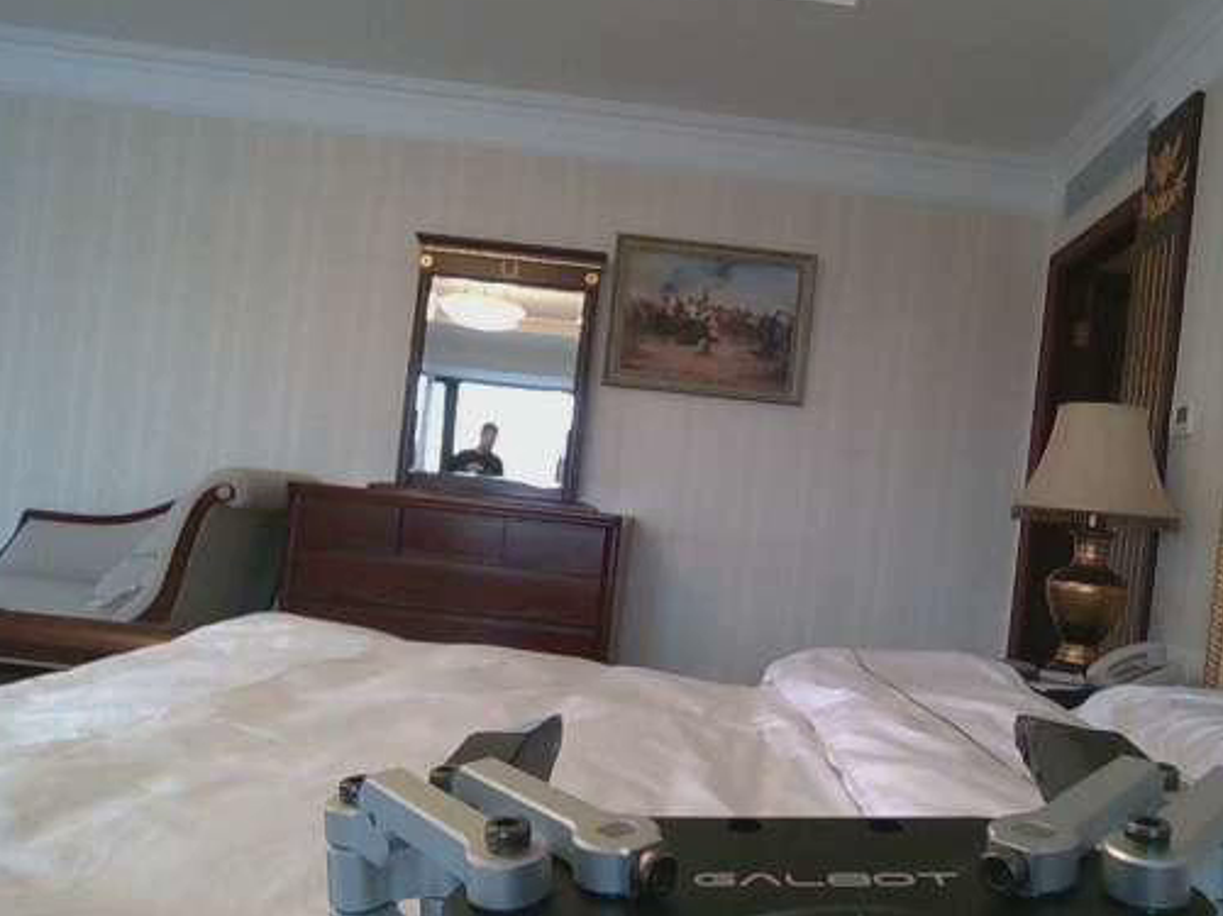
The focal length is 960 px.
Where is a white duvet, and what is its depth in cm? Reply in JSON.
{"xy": [152, 782], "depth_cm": 85.6}
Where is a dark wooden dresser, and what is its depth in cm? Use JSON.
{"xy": [428, 567], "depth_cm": 332.6}
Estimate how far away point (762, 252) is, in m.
3.841
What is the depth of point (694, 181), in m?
3.833
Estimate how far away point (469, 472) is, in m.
3.781
